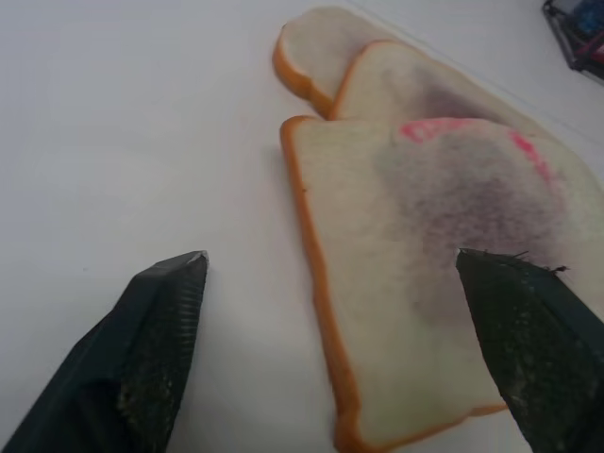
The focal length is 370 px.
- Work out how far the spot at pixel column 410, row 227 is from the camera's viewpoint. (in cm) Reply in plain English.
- The estimated depth of the spot at pixel column 410, row 227 from the camera is 11.7 cm.
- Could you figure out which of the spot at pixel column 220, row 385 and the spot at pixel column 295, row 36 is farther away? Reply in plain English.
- Of the spot at pixel column 220, row 385 and the spot at pixel column 295, row 36, the one sitting further away is the spot at pixel column 295, row 36.
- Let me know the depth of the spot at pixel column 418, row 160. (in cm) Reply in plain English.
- The distance between the lens and the spot at pixel column 418, row 160 is 13.1 cm.
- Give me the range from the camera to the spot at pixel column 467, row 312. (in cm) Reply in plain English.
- In this image, the depth of the spot at pixel column 467, row 312 is roughly 10.9 cm.
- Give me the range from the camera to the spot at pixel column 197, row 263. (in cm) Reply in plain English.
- Along the camera's viewing axis, the spot at pixel column 197, row 263 is 9.7 cm out.
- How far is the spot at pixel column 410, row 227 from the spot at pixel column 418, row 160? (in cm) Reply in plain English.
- distance from the spot at pixel column 410, row 227 to the spot at pixel column 418, row 160 is roughly 2.9 cm
